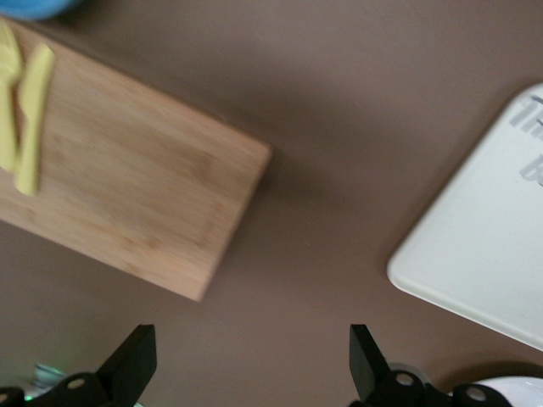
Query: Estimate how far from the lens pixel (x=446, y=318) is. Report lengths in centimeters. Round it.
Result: Approximately 44 cm.
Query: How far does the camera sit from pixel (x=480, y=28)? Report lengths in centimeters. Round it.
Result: Approximately 29 cm.
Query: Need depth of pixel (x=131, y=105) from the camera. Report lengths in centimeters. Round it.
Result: Approximately 33 cm.
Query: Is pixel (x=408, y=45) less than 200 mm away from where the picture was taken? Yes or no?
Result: No.
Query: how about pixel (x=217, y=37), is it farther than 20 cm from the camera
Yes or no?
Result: Yes.
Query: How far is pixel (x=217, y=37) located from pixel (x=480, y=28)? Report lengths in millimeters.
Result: Approximately 235 mm.
